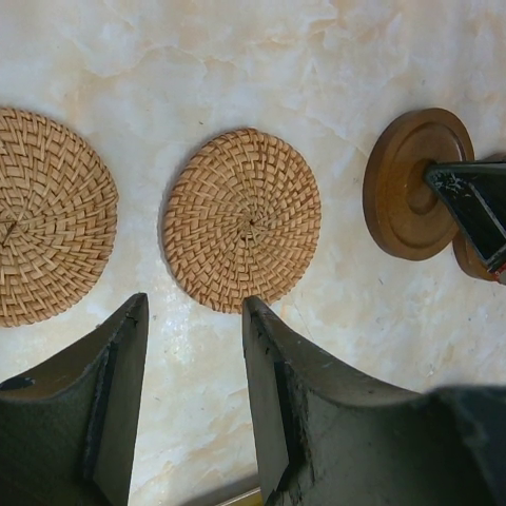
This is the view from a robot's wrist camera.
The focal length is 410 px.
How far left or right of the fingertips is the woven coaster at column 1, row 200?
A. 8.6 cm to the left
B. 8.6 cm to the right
A

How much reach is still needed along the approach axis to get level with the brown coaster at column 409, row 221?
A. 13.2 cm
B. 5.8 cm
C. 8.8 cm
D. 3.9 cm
A

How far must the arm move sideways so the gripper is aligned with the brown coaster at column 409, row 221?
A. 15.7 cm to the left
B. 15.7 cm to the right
B

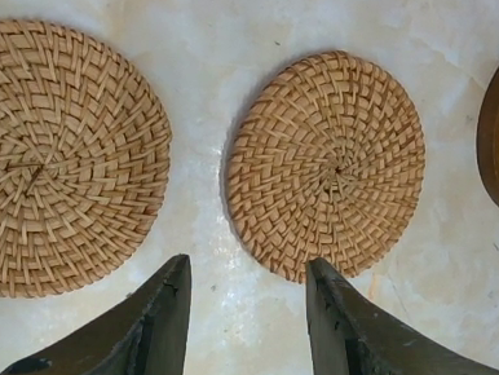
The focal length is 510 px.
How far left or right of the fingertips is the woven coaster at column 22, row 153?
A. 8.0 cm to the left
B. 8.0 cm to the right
A

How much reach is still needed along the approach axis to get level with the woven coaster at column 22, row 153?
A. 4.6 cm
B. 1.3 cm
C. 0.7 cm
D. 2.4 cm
A

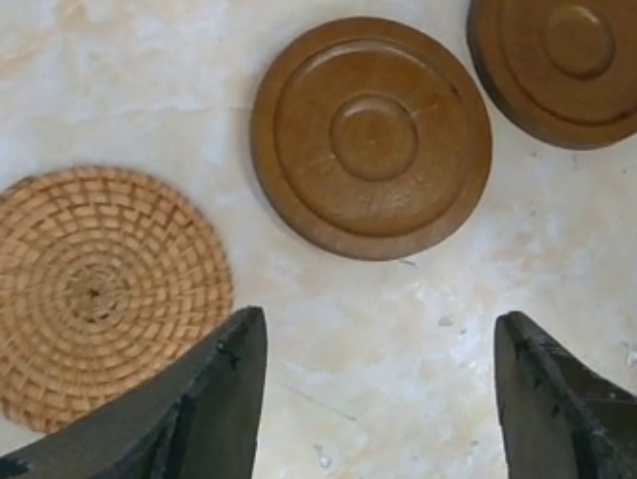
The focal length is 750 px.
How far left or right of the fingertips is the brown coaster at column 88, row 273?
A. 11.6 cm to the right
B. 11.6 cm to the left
B

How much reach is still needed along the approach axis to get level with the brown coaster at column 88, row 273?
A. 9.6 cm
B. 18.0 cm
A

